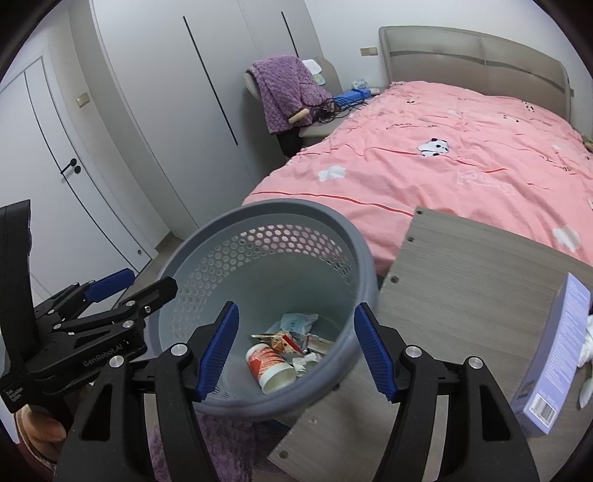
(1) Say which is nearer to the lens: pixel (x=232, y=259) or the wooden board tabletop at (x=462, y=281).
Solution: I'd say the wooden board tabletop at (x=462, y=281).
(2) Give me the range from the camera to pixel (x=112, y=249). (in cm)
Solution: Estimated at 122.7cm.
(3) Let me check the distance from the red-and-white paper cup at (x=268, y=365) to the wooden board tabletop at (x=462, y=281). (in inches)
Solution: They're about 12.0in apart.
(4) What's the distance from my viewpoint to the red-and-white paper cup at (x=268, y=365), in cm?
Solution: Maybe 33.4cm.
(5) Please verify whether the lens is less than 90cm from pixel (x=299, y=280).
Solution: Yes.
